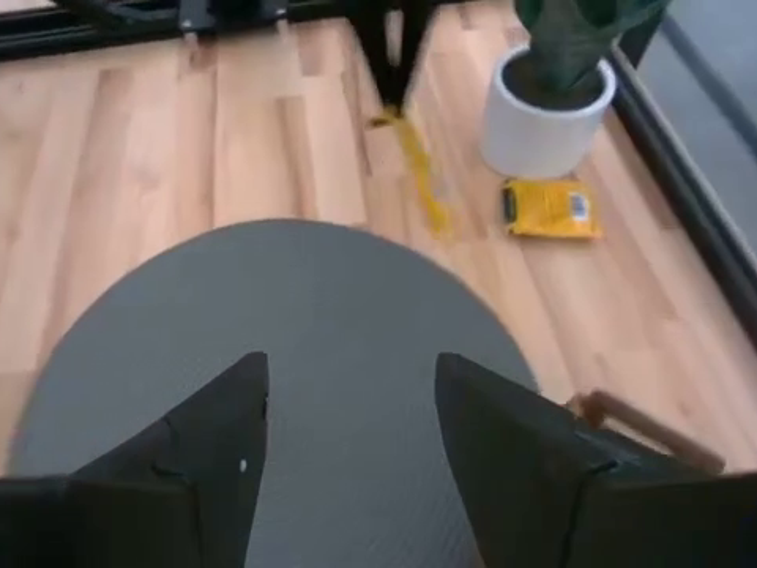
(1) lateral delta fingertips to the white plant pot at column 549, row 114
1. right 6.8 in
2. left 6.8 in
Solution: 1.
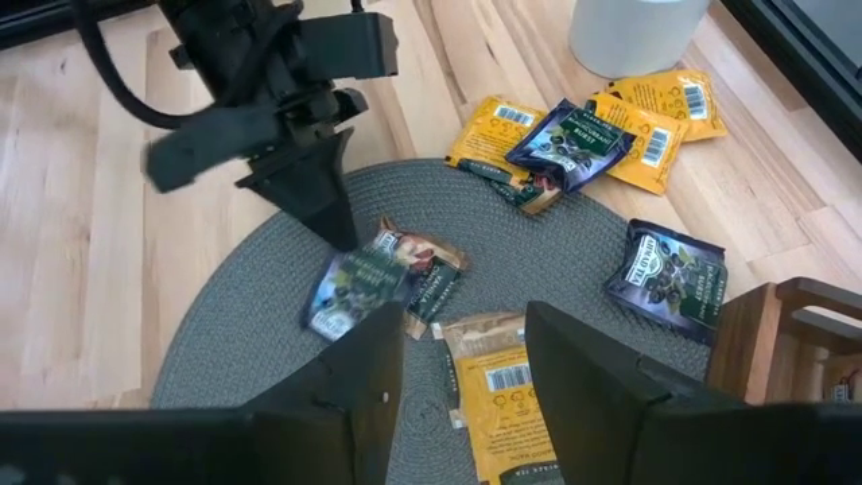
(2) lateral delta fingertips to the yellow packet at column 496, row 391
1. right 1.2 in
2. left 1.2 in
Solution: 1.
